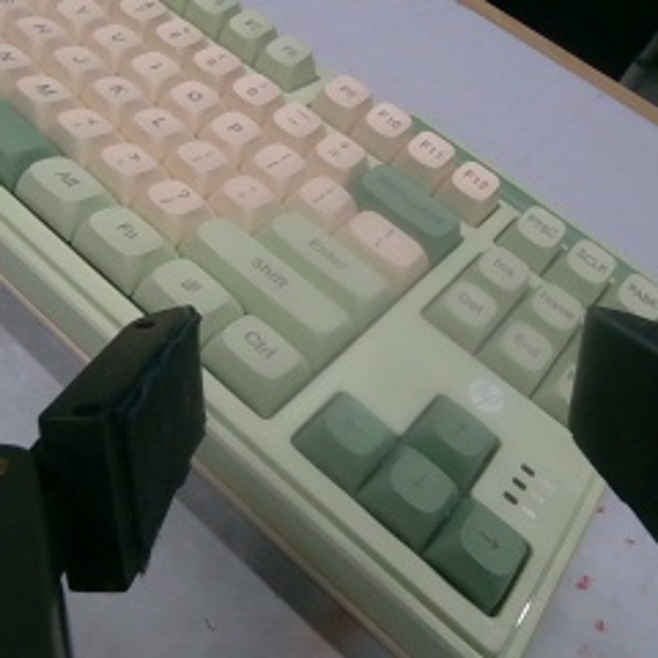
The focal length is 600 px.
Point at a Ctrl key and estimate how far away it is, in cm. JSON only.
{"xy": [250, 360], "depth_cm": 13.9}
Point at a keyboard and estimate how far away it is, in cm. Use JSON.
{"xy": [130, 141], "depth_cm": 18.0}
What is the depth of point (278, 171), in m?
0.183
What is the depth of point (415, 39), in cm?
35.8
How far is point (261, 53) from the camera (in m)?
0.220
